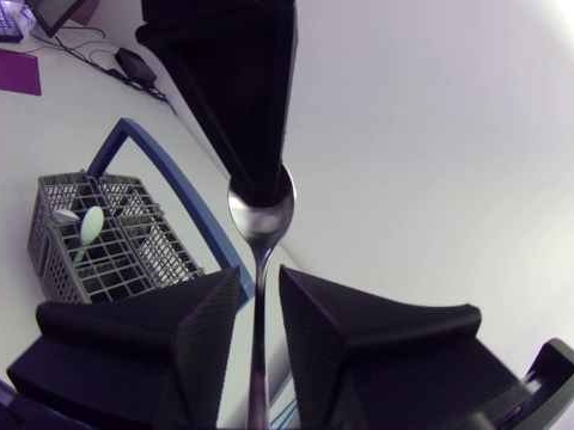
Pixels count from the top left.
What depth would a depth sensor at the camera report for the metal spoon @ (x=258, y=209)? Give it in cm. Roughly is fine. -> 12 centimetres.
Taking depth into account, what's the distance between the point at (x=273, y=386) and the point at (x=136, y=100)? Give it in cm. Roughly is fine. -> They're about 89 centimetres apart.
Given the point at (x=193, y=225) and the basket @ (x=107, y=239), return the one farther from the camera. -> Looks like the point at (x=193, y=225).
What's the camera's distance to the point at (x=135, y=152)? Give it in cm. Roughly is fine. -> The depth is 56 centimetres.
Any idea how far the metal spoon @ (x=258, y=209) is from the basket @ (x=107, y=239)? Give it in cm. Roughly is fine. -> That's roughly 19 centimetres.
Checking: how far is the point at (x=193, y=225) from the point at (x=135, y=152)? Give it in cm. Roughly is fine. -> Around 23 centimetres, point to point.
